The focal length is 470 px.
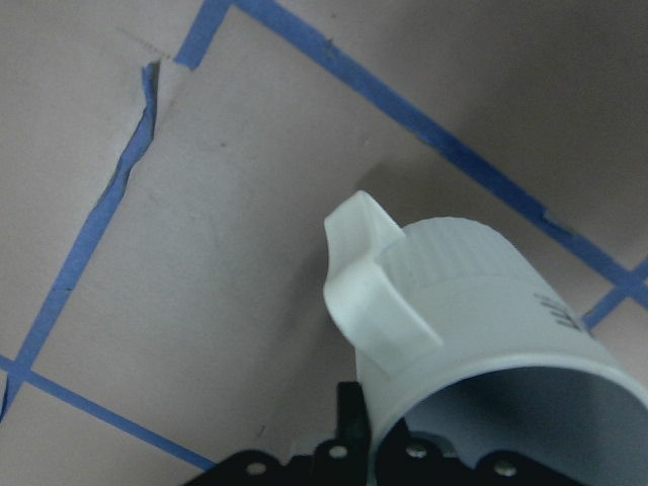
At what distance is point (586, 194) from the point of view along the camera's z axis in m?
0.24

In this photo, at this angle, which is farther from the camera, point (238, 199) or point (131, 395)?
point (131, 395)

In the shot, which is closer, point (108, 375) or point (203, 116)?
point (203, 116)

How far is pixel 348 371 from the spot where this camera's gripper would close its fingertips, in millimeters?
124

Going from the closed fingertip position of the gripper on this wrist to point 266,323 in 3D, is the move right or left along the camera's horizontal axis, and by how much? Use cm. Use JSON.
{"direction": "left", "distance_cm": 4.8}

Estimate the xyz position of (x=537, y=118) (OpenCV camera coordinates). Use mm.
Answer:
(101, -60, 227)

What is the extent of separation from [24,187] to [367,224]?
189mm

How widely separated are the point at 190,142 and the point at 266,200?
47 mm

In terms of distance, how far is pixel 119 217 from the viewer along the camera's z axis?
24.9cm

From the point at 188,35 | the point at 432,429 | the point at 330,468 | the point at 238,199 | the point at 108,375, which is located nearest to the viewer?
the point at 330,468

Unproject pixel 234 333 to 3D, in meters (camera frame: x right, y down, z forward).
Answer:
(-0.055, 0.054, 0.275)

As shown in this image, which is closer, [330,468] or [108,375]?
[330,468]

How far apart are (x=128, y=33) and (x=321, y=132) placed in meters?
0.10

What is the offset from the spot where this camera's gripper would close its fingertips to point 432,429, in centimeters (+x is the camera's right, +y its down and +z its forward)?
(2.8, 1.4, 1.9)

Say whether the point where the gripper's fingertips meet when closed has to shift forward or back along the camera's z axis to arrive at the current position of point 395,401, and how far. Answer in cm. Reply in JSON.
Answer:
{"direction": "back", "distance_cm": 4.1}

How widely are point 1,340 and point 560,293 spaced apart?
0.33 metres

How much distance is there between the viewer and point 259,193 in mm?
243

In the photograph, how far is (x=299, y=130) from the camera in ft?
0.76

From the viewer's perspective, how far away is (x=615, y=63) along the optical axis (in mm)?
217

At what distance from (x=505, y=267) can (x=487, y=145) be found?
10.0 centimetres

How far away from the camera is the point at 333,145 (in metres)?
0.23

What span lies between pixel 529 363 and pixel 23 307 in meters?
0.28

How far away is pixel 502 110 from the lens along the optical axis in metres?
0.23

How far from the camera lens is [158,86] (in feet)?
0.74

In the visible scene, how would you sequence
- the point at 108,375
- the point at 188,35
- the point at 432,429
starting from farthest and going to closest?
the point at 108,375, the point at 188,35, the point at 432,429

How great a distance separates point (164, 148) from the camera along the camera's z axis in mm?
235

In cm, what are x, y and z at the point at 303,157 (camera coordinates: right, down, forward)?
(-1.3, -4.3, 23.6)
